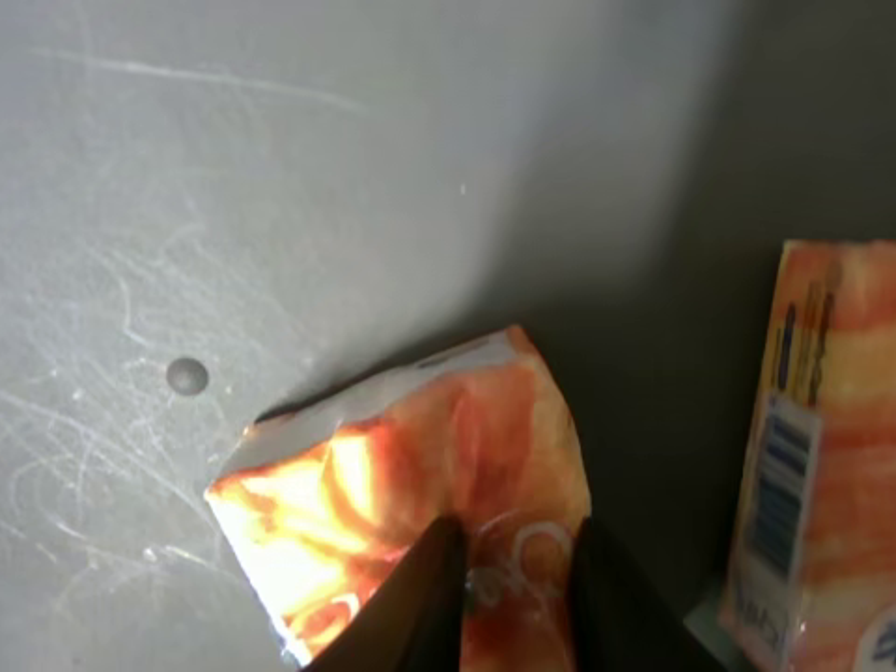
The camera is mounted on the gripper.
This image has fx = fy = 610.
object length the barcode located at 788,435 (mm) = 27
